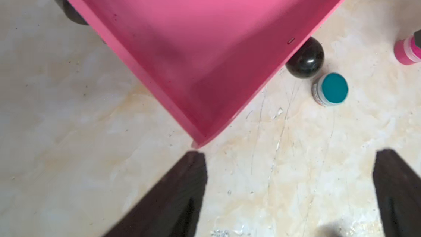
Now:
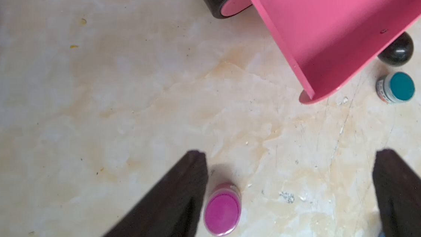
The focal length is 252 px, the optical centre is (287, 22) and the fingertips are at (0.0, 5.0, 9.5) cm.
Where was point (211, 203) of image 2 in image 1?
out of view
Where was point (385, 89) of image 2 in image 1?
[319, 93]
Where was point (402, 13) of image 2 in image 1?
[311, 16]
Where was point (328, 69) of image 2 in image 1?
[230, 95]
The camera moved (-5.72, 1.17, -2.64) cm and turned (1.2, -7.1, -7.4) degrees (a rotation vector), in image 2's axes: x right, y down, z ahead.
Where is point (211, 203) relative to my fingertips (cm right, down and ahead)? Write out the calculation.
Same point in image 1: out of view, so can't triangulate
Depth ≈ 22.8 cm
Right of the camera ≈ -6.9 cm
Down from the camera ≈ 15.3 cm
From the fingertips = (right, down, depth) - fingertips = (-6.9, 15.3, 22.8) - (0.0, 5.0, 9.5) = (-6.9, 10.3, 13.3) cm
Between the fingers? no
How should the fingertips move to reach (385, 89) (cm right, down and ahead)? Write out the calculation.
Same point in image 1: (319, 93)
Lens distortion: small
With the camera's turn undone = (319, 93) rotated by (-1.2, 7.1, 7.4) degrees = (341, 106)
Shift in x = 341 - 385 = -44 px
Pixels from centre = 341 - 287 = 54 px
Depth = (focal length * move right - pixels from centre * move ahead) / shift = (252 * (-5.72) - 54 * (-2.64)) / (-44) = (-1441.44 - (-142.56)) / (-44) = -1298.88 / (-44) = 29.5 cm
Right of the camera ≈ 11.4 cm
Down from the camera ≈ 7.2 cm
From the fingertips = (right, down, depth) - fingertips = (11.4, 7.2, 29.5) - (0.0, 5.0, 9.5) = (11.4, 2.2, 20.0) cm
Between the fingers? no
